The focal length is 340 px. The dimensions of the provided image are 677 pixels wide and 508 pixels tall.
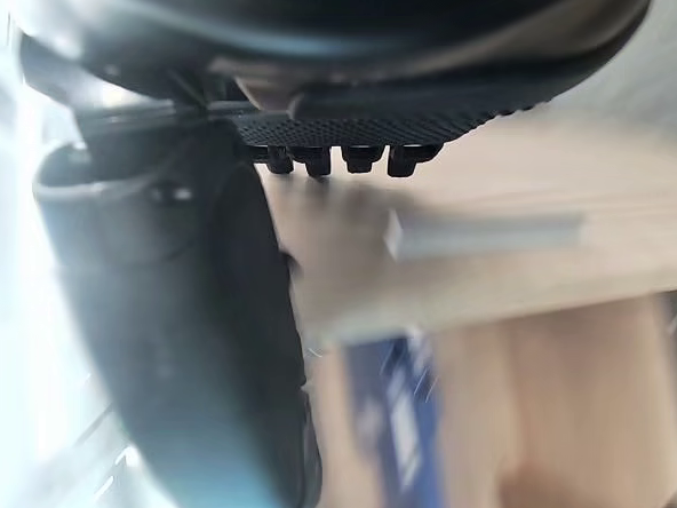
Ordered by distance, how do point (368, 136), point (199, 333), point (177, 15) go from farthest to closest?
point (368, 136) > point (199, 333) > point (177, 15)

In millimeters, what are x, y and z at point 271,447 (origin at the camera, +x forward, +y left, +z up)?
(79, 15, -44)

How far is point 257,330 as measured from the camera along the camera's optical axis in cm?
7.1

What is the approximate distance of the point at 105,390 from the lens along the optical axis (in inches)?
2.45

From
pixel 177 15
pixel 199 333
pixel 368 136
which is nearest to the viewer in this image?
pixel 177 15

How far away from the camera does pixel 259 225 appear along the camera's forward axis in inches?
2.71

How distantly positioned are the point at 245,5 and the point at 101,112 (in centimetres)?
2.7

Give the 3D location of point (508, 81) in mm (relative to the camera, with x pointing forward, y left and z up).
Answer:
(55, -27, 28)

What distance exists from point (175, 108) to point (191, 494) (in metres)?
0.076

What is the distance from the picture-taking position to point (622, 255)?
0.518ft

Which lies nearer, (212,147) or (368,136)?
(212,147)

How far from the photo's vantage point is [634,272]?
156mm

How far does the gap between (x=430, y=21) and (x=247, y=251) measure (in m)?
0.047

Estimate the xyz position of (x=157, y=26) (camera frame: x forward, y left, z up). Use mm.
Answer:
(43, 22, 28)

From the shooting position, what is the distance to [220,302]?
6.2 centimetres

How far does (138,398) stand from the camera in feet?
0.210

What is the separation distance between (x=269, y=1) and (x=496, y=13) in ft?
0.095

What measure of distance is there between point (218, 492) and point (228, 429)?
15 millimetres

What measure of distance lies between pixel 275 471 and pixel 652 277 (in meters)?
0.193

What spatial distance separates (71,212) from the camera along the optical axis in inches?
1.94

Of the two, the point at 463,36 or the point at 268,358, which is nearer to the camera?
the point at 463,36

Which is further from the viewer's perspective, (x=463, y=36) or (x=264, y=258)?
(x=264, y=258)

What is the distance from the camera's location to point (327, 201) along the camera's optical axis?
0.510 feet
